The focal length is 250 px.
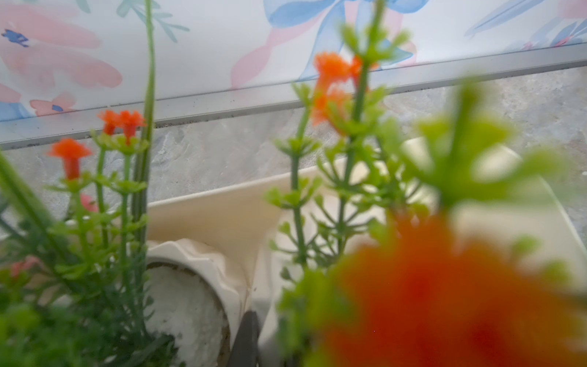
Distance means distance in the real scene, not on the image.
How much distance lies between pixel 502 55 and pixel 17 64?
0.44m

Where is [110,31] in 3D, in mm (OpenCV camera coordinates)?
(-129, -100, 160)

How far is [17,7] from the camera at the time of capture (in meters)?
0.13

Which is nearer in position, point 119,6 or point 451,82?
point 119,6

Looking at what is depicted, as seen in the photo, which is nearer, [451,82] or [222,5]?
[222,5]

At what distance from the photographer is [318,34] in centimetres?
20.9

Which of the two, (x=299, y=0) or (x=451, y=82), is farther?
(x=451, y=82)

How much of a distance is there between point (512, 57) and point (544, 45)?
0.05 meters

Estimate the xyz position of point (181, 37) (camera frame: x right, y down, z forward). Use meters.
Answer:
(-0.085, -0.103, 0.178)

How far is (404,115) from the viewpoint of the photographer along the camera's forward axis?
0.24 metres

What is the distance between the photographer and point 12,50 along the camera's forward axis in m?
0.15

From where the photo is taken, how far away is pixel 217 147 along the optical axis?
0.21 meters

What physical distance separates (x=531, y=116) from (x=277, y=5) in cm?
26.2

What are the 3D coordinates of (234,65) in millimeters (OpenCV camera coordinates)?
(-53, -98, 214)

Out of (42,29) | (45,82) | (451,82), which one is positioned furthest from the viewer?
(451,82)

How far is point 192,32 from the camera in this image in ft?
0.58

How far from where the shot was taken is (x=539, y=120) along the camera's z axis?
0.26 metres

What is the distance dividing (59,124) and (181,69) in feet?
0.39

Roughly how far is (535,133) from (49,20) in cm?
40.4

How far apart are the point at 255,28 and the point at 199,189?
0.417 ft

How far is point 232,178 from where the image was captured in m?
0.20

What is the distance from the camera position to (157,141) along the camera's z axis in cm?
20.0

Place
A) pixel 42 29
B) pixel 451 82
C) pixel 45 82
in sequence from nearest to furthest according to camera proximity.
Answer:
pixel 42 29 < pixel 45 82 < pixel 451 82
